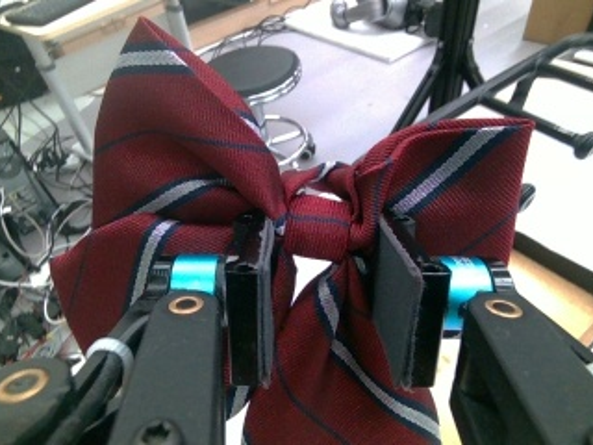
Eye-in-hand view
the surface at (271, 99) camera distance: 1125 millimeters
camera-to-surface at (425, 423) distance: 93 millimeters
viewer distance to the surface at (408, 34): 2177 millimeters
Euclidean distance the surface at (423, 368) to the surface at (349, 358): 22 millimeters
